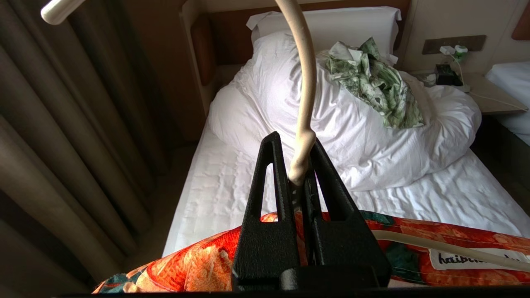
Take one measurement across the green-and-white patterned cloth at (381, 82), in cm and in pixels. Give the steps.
Actual size ≈ 16.9 cm
Opposite edges: (360, 99), (397, 70)
Size in pixels = √((397 - 360)² + (99 - 70)²) = 47 px
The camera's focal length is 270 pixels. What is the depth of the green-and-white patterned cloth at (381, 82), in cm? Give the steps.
Depth = focal length · actual size / size in pixels = 270 · 16.9 / 47 = 97.1 cm
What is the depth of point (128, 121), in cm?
175.7
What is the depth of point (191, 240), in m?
0.892
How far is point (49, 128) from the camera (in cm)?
129.8
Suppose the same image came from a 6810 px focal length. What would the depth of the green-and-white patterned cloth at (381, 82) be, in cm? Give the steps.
Depth = focal length · actual size / size in pixels = 6810 · 16.9 / 47 = 2448.7 cm
